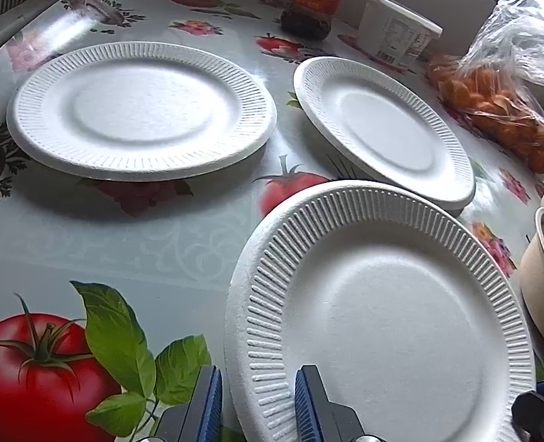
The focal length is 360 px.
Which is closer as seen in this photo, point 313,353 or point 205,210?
point 313,353

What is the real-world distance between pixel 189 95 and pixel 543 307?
0.286 m

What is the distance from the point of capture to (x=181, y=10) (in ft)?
1.291

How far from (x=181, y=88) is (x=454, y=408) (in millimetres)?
261

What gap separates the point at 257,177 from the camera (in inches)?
8.13

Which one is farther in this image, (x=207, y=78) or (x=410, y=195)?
(x=207, y=78)

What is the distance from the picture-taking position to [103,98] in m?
0.217

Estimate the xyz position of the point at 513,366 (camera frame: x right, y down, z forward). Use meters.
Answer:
(0.133, 0.072, 0.154)

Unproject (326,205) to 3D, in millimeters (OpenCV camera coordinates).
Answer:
(25, -7, 168)

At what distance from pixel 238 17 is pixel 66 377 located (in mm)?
452

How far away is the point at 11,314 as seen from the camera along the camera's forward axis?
0.114m

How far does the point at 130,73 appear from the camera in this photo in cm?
24.7

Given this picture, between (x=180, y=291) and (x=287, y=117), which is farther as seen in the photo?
(x=287, y=117)

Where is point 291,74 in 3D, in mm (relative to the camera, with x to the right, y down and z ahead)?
(19, -140, 323)

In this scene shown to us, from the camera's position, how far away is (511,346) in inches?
6.31

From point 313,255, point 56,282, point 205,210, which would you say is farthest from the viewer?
point 205,210

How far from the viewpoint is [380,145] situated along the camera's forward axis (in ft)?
0.900

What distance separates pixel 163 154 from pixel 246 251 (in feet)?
0.276

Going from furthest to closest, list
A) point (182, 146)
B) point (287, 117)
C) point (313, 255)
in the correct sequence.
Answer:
1. point (287, 117)
2. point (182, 146)
3. point (313, 255)

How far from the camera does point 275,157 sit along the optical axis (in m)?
0.225

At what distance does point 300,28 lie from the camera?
418 mm

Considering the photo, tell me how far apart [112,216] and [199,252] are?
4.6 cm

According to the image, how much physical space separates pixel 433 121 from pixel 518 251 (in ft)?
0.489
